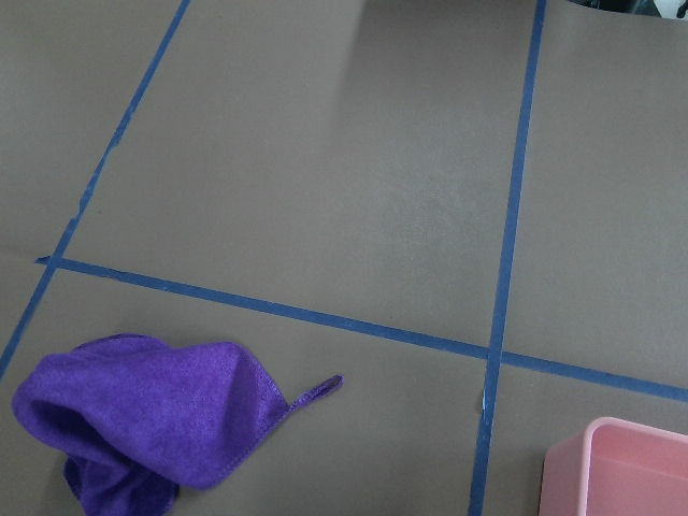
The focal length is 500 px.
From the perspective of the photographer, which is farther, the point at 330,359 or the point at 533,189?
the point at 533,189

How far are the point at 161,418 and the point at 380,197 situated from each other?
26.2 cm

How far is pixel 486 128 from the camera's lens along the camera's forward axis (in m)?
0.49

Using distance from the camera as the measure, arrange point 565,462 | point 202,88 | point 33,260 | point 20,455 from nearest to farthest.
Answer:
point 565,462 → point 20,455 → point 33,260 → point 202,88

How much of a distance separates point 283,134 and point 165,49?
18.7 centimetres

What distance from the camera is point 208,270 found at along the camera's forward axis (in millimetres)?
448

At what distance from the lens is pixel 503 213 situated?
45.1 cm

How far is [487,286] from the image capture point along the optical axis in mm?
425

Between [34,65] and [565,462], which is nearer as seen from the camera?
[565,462]

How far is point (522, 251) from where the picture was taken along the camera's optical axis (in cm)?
43.6

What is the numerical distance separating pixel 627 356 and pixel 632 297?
0.168 ft

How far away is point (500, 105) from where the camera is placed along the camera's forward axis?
1.631 ft

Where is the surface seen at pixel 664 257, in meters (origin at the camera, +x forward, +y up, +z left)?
(0.425, -0.001, -0.274)

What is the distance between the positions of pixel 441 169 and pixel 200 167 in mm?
236

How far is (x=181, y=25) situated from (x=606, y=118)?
47.1cm

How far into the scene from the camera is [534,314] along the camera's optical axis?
41.3 centimetres

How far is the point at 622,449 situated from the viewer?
0.33 metres

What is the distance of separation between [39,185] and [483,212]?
1.428 feet

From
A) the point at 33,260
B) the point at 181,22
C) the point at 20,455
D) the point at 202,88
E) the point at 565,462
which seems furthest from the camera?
the point at 181,22

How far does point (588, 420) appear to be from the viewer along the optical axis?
379mm

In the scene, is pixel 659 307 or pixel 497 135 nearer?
pixel 659 307

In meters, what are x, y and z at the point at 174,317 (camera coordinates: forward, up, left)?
(0.434, -0.054, 0.149)

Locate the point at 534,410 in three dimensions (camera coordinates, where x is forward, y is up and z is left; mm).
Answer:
(384, -119, -146)
